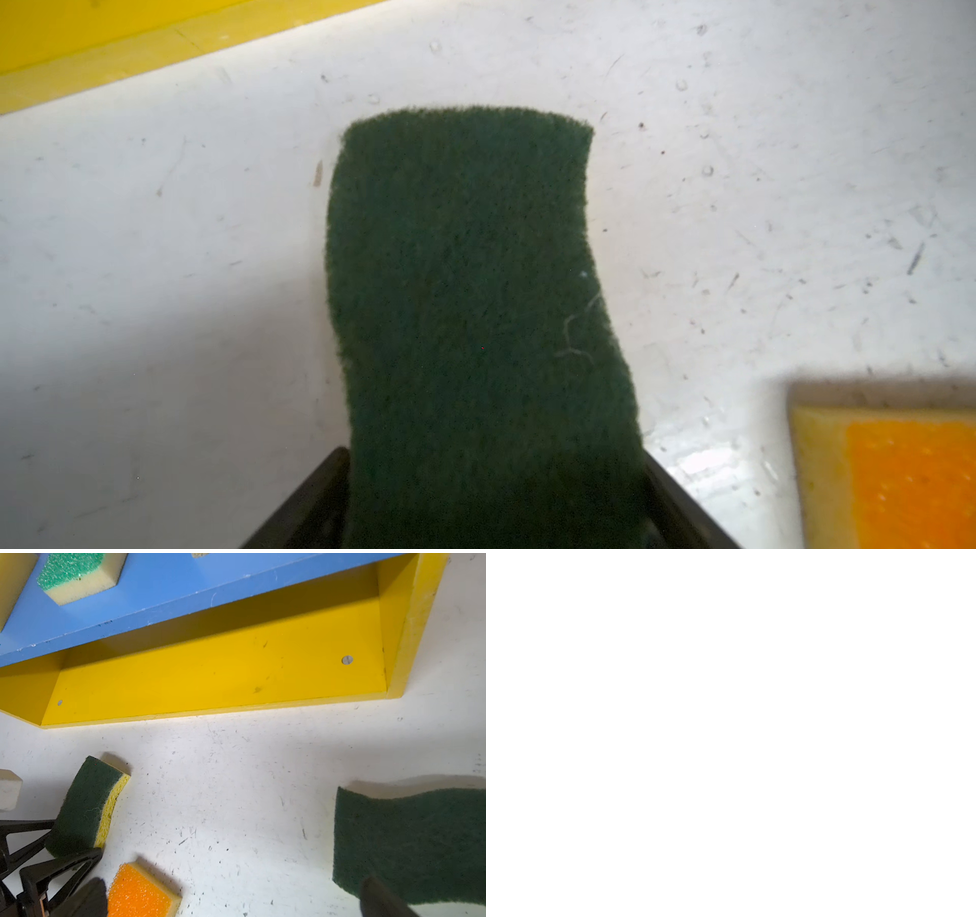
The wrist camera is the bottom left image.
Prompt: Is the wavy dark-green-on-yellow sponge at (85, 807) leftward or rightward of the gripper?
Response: Hmm, left.

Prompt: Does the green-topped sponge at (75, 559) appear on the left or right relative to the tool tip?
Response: The answer is left.

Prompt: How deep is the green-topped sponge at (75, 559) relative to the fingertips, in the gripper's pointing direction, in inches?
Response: Roughly 6.5 inches ahead of the tips.

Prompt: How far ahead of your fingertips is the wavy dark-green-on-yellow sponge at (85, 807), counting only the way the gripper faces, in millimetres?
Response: 179 millimetres in the pointing direction.

